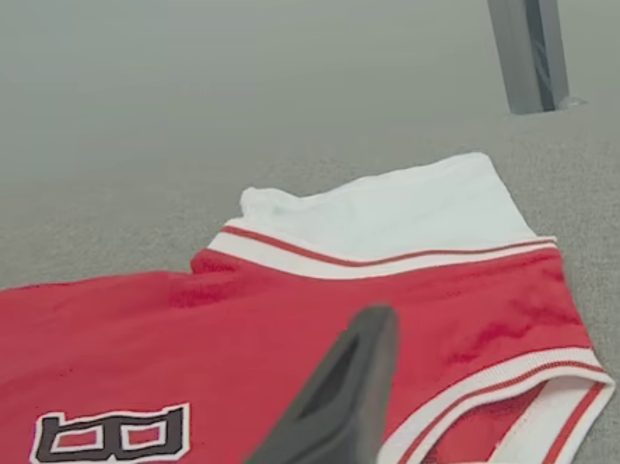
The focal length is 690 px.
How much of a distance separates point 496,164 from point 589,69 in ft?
1.292

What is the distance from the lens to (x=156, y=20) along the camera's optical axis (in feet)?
2.668

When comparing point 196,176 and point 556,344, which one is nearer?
point 556,344

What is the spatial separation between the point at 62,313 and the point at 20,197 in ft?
0.737

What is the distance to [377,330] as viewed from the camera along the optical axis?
100 mm

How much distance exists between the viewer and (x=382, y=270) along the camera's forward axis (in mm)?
295

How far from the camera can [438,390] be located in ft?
0.745

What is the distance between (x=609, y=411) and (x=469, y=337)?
0.056 metres

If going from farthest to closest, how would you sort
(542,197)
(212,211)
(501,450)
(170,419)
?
(212,211) > (542,197) > (170,419) > (501,450)

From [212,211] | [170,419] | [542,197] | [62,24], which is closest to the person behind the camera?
[170,419]

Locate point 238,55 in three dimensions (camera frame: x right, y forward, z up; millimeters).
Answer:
(-71, 804, 190)

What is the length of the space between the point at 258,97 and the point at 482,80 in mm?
251

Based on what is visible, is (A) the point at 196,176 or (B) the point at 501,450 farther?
(A) the point at 196,176

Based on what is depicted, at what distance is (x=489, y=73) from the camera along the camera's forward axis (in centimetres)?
72.0

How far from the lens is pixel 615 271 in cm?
25.7

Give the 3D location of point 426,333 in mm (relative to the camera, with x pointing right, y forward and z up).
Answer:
(41, 251, -37)

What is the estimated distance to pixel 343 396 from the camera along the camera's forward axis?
89 mm

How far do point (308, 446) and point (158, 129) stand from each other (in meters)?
0.838

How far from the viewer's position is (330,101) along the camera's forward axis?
79.8 centimetres

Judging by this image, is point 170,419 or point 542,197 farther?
point 542,197

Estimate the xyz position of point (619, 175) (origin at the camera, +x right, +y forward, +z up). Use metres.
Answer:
(0.150, 0.320, 0.030)

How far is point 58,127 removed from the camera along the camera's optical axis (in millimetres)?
934
